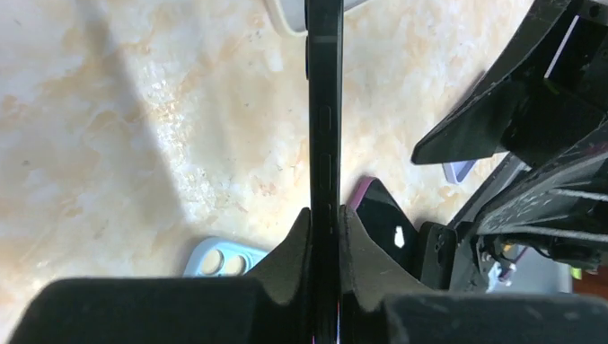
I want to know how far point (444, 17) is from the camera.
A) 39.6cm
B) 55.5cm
A) 39.6cm
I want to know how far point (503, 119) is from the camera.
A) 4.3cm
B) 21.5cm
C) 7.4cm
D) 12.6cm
B) 21.5cm
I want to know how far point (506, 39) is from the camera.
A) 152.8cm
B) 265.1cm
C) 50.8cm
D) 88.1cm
C) 50.8cm
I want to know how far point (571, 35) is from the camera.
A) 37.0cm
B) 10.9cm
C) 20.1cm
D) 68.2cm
C) 20.1cm
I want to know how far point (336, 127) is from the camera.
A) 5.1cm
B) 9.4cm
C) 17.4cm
B) 9.4cm
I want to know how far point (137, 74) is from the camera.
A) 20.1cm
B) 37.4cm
A) 20.1cm
